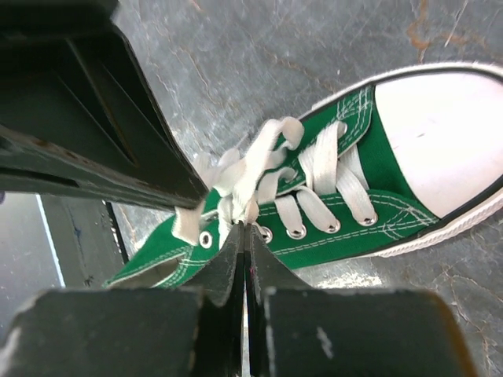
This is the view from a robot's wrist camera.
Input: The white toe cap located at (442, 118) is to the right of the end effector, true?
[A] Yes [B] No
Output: A
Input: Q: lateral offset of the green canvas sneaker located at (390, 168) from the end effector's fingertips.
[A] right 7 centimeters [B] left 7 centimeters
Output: A
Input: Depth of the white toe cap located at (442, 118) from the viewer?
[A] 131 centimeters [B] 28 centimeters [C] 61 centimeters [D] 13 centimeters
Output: D
